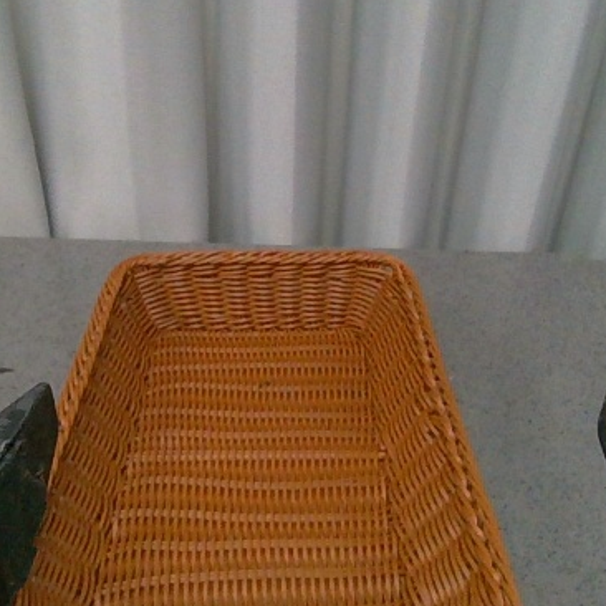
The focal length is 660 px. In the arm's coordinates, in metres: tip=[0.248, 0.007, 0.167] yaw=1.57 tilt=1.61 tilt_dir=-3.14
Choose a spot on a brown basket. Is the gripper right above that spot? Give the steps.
Brown basket: pixel (265, 477)
Where the gripper would land: below the picture
Gap right in the picture ≈ -0.011 m
Gap up in the picture ≈ 0.231 m
Picture right, in the arm's axes = (cos(yaw), sin(yaw)) = (cos(1.57), sin(1.57)) = (0.001, 1.000)
Picture up, in the arm's axes = (-sin(yaw), cos(yaw)) = (-1.000, 0.001)
Move = gap right × picture right + gap up × picture up = -0.011 × (0.001, 1.000) + 0.231 × (-1.000, 0.001) = (-0.231, -0.011) m
Target = tip + move = (0.248, 0.007) + (-0.231, -0.011) = (0.017, -0.004) m
Distance to move = √((-0.231)² + (-0.011)²) = 0.231 m
Lined up (within 0.02 m)? 0.231 ≥ 0.02, so no
